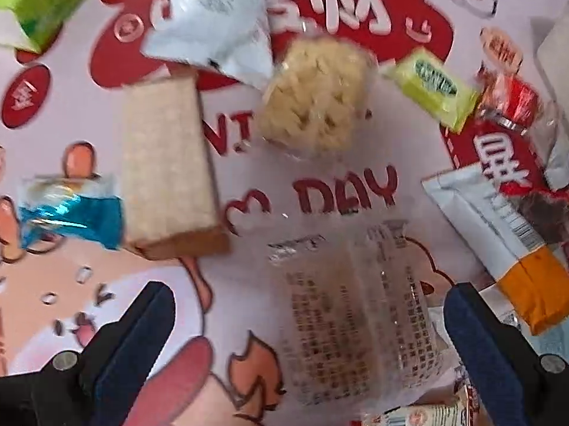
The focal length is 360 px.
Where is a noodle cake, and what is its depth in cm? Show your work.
Pixel: (316, 99)
Edges: (272, 76), (364, 115)
Span in pixels = sqrt((364 - 272)**2 + (115 - 76)**2) = 100 px
Actual span ~ 6.4 cm
Distance from the camera = focal length * actual span / span in pixels = 360 * 6.4 / 100 = 23.0 cm
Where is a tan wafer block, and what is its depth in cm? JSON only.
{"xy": [169, 167], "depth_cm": 21.1}
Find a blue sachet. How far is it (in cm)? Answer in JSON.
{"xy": [69, 211], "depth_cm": 18.4}
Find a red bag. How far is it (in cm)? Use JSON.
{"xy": [512, 99], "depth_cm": 24.5}
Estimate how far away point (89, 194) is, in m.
0.197
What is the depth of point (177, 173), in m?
0.210
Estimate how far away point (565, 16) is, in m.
0.243
